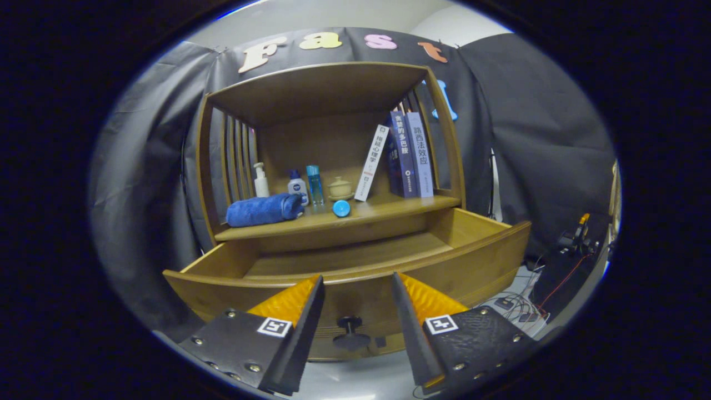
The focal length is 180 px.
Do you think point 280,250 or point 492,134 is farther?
point 492,134

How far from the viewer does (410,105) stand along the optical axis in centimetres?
46.2

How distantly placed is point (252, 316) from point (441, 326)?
9.5cm

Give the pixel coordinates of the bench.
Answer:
(384, 208)

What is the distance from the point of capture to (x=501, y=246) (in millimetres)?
163

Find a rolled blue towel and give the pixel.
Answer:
(262,210)

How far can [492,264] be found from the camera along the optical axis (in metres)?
0.167

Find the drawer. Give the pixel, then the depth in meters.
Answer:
(478, 261), 0.162 meters

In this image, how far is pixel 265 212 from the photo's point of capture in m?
0.348

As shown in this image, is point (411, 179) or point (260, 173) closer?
point (411, 179)

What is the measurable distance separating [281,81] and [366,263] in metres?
0.533

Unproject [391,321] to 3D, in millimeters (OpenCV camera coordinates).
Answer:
(35, 146, 162)

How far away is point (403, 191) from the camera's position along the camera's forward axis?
1.525ft

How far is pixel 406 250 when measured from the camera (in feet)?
1.311

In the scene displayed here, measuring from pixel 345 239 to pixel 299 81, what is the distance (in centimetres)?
49.3

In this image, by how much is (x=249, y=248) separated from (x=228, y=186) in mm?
187

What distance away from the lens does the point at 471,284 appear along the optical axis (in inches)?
6.67

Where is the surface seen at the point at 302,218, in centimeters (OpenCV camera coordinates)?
(-12.5, 2.7, 38.7)

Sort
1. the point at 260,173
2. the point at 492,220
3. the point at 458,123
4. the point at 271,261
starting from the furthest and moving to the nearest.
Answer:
the point at 458,123 → the point at 260,173 → the point at 271,261 → the point at 492,220

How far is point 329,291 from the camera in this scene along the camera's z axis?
14.6 cm
